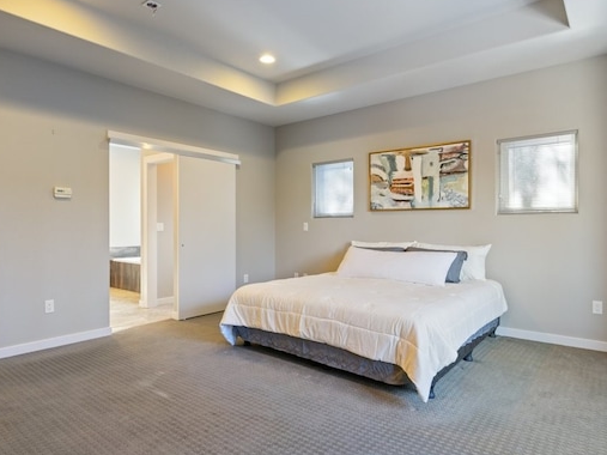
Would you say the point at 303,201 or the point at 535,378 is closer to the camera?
the point at 535,378

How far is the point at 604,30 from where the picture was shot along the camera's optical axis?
3.01 metres

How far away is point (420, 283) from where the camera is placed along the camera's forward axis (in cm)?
364

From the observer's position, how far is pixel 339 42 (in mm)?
3789

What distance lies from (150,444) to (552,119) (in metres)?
4.14

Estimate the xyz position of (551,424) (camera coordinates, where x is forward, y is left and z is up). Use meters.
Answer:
(2.14, -1.39, -1.10)

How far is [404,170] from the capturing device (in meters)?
4.63

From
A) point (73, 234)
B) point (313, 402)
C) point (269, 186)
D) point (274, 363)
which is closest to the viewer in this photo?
point (313, 402)

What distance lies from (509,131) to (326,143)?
7.54 feet

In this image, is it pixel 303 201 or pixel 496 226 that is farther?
pixel 303 201

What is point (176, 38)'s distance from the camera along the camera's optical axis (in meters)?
3.76

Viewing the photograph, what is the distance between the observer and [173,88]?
4.31 metres

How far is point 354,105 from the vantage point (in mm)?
4918

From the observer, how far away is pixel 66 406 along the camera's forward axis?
7.97ft

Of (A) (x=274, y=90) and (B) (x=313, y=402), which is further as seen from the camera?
(A) (x=274, y=90)

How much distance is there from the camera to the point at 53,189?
11.9 ft

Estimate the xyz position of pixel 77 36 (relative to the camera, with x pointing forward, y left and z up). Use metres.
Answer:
(3.17, 1.79, 1.51)

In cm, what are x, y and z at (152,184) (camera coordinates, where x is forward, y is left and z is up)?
(566, 216, 61)

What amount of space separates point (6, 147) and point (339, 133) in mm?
3585

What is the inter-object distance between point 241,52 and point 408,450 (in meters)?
3.74

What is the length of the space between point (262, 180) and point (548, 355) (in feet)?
13.5

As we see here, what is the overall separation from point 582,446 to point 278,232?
4537mm

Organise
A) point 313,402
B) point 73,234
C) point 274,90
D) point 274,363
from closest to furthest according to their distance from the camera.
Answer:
point 313,402, point 274,363, point 73,234, point 274,90
